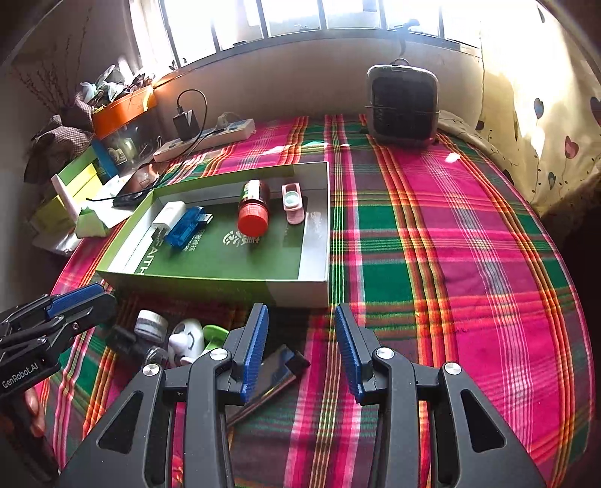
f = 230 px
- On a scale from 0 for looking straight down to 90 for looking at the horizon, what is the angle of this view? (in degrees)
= 44
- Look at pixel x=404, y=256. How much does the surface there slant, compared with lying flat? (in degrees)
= 0
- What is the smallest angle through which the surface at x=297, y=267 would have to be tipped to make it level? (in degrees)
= 1
